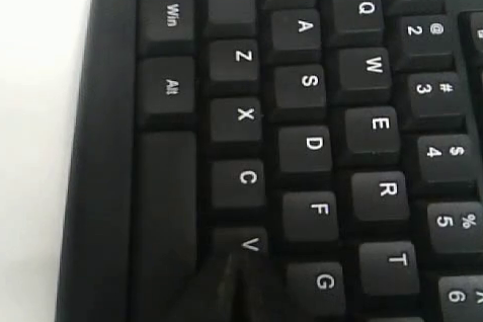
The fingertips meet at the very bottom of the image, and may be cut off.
### Is the keyboard located at (332, 113) located on the left relative to the gripper in this image? True or false?
false

### In the direction the gripper is pointing, how far off is the keyboard located at (332, 113) (millimetres)?
about 41 millimeters

